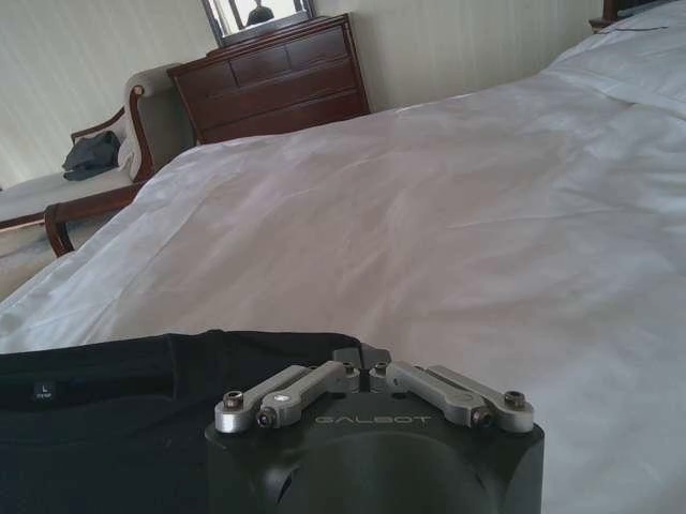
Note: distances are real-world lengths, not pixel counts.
the spot at (404,326)–the spot at (281,172) distance: 58.5 cm.
the spot at (342,227) to the spot at (168,185) dist: 65.8 cm.
distant one of the spot at (489,262), the spot at (168,185): The spot at (168,185).
distance from camera to the spot at (388,225): 57.0 cm.
more remote of the spot at (281,172) and the spot at (306,84): The spot at (306,84).
dist the spot at (388,225) to the spot at (306,84): 227.8 cm.
